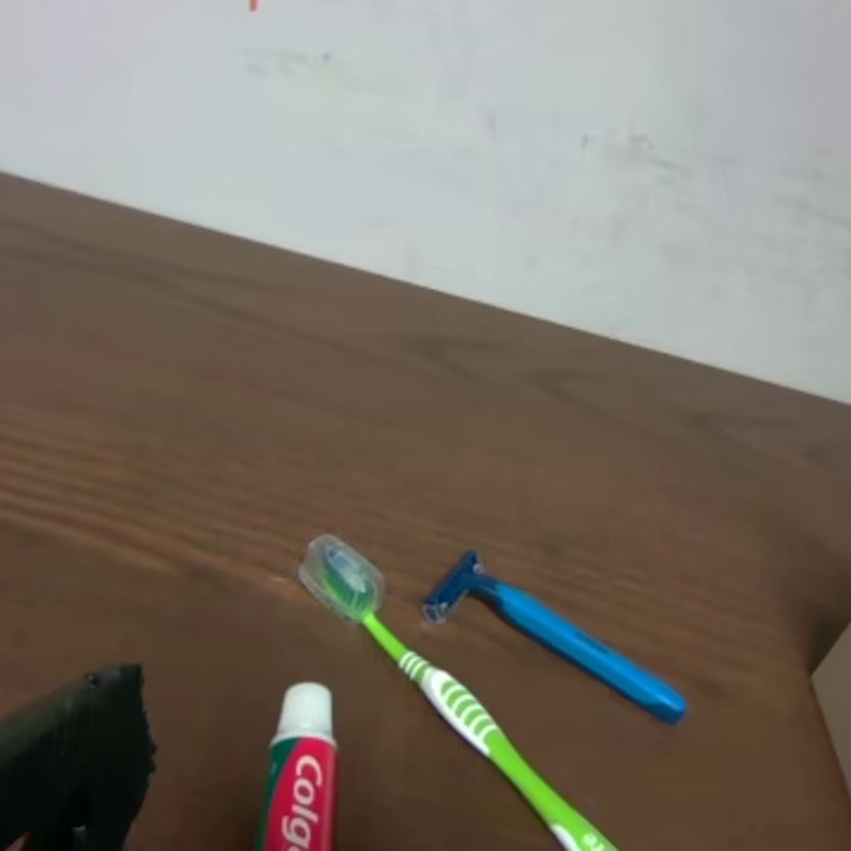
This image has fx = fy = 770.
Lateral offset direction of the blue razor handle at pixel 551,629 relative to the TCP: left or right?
right
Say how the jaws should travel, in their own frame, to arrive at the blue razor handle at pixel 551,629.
0.8 inches to the right, 5.8 inches down and 7.2 inches forward
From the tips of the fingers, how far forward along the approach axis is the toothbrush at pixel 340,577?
7.3 inches
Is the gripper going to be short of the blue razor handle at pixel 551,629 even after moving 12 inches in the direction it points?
no
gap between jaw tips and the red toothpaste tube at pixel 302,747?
6.7 inches
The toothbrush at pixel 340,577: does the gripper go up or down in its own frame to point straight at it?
down
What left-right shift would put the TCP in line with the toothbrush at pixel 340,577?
2.6 inches to the left
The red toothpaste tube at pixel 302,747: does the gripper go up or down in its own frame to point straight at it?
down
